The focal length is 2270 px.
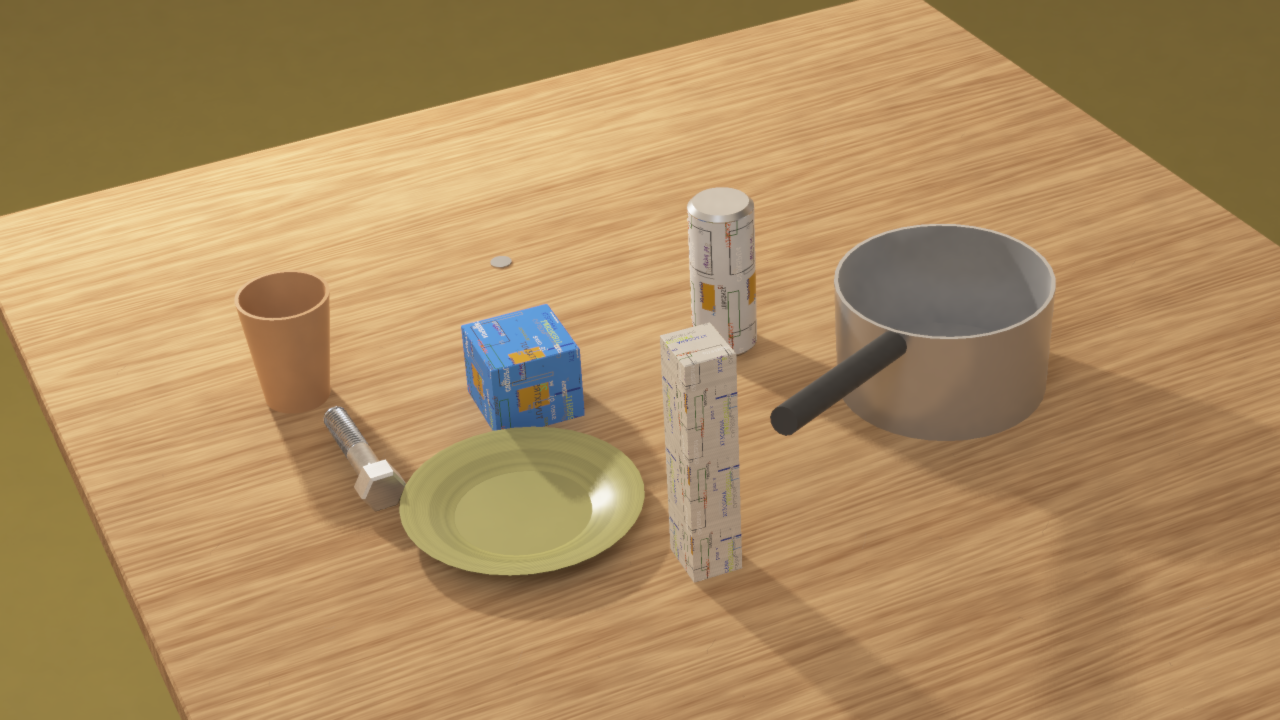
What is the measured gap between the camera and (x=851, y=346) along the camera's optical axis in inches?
68.52

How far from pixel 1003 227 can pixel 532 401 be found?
493 millimetres

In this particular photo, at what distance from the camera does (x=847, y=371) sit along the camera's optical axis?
5.341ft

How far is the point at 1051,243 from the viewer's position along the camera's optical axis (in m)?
1.973

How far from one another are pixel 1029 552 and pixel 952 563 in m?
0.057

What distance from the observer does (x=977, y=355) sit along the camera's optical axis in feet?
5.553

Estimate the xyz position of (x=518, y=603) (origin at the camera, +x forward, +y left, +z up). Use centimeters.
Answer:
(159.9, 8.6, -17.2)

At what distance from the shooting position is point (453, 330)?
6.237ft

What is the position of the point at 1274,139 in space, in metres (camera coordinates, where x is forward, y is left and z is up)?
(3.819, -1.069, 0.372)

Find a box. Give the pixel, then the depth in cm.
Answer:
(702,450), 154.8 cm

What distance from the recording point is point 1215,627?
154.2 centimetres

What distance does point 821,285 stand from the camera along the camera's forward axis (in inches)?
76.11

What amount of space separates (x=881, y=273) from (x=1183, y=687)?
1.544 feet

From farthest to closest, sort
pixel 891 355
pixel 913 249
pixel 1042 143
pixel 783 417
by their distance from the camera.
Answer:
pixel 1042 143 → pixel 913 249 → pixel 891 355 → pixel 783 417

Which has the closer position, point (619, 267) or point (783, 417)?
point (783, 417)

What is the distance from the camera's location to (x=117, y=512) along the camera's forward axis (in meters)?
1.710

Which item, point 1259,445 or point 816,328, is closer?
point 1259,445

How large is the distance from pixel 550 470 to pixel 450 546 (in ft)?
0.391
